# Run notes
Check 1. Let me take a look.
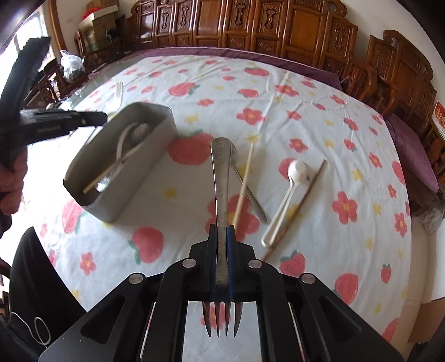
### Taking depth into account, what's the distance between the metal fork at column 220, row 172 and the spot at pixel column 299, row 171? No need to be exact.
About 15 cm

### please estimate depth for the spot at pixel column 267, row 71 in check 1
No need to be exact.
About 45 cm

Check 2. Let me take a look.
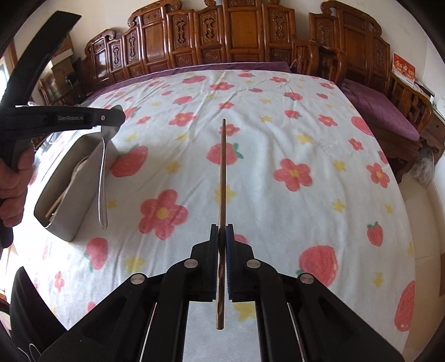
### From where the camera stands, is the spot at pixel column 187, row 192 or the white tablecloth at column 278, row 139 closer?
The spot at pixel column 187, row 192

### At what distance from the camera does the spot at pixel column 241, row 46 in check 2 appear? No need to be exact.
About 86 cm

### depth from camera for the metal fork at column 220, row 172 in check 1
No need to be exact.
About 14 cm

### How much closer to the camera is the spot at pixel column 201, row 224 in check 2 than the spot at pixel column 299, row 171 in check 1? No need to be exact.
4 cm

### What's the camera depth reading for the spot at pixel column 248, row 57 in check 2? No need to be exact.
About 91 cm

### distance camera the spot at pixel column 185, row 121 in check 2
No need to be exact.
About 32 cm

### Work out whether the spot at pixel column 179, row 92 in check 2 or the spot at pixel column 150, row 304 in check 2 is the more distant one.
The spot at pixel column 179, row 92 in check 2

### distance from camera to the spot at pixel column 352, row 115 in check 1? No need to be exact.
About 35 cm

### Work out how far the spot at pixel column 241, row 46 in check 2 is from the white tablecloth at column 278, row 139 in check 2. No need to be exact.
About 106 cm

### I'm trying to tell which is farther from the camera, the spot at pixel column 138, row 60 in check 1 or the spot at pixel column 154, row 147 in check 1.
The spot at pixel column 138, row 60 in check 1

